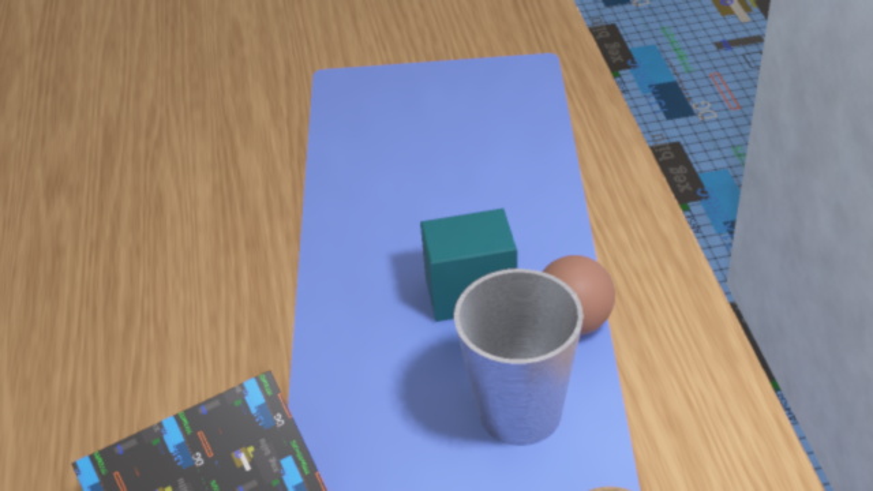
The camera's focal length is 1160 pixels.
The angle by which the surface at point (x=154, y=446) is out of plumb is 53°.
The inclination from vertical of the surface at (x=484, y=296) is 7°.
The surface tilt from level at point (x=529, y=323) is 83°.
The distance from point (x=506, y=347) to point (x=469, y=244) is 3.2 inches.
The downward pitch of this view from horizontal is 44°.
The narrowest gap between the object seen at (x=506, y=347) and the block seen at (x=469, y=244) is 2.2 inches.
